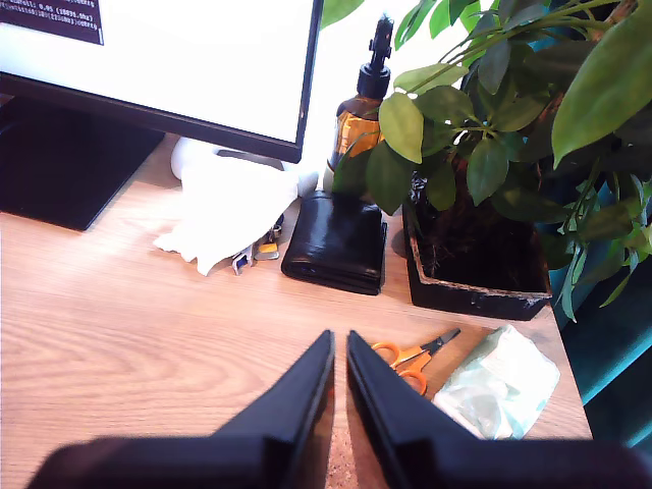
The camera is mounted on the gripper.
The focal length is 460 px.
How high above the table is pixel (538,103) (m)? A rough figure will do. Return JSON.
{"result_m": 0.21}
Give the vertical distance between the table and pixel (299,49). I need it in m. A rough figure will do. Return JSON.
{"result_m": 0.20}
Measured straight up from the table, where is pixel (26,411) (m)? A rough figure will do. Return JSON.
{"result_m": 0.00}
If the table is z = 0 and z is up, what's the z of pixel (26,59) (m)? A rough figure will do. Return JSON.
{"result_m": 0.15}
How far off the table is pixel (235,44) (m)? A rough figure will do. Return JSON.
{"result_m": 0.19}
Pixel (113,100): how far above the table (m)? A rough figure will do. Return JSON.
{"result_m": 0.13}
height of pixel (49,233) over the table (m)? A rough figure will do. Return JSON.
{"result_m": 0.00}
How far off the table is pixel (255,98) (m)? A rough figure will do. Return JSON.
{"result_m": 0.16}
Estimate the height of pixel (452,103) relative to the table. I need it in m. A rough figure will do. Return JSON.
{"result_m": 0.20}
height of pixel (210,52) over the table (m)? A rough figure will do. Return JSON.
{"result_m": 0.18}
